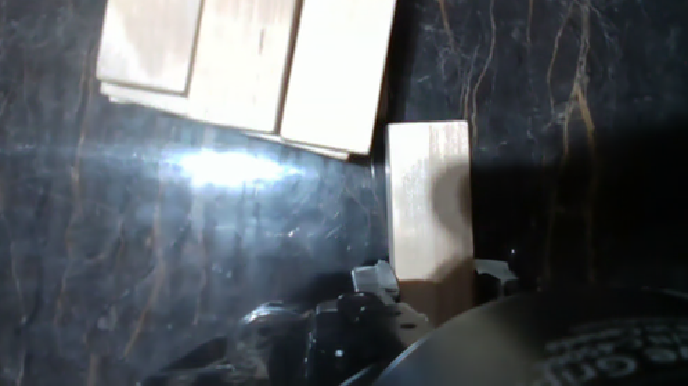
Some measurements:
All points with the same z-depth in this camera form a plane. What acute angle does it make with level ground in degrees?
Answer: About 2°.
